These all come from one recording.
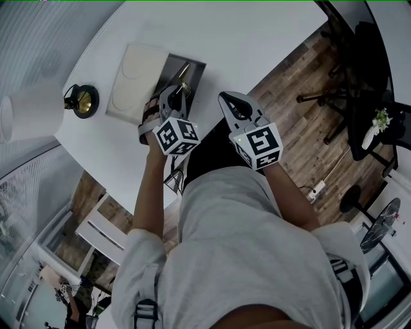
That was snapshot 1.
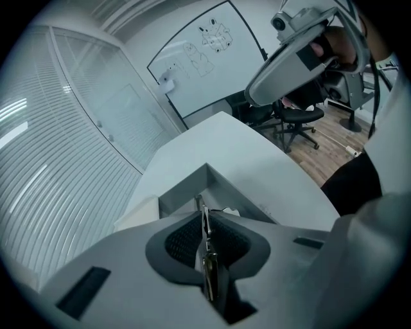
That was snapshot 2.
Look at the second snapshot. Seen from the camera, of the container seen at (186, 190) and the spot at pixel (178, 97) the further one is the spot at pixel (178, 97).
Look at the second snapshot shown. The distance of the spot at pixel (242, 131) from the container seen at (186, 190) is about 26.8 cm.
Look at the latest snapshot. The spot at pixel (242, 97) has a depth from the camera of 102.2 cm.
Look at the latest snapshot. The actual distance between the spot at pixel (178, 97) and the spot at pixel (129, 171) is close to 108.9 cm.
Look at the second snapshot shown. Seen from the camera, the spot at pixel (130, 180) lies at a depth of 46.3 cm.
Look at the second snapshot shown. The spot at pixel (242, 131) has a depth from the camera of 31.4 cm.
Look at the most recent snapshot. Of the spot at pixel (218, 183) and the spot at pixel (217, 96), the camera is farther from the spot at pixel (217, 96).
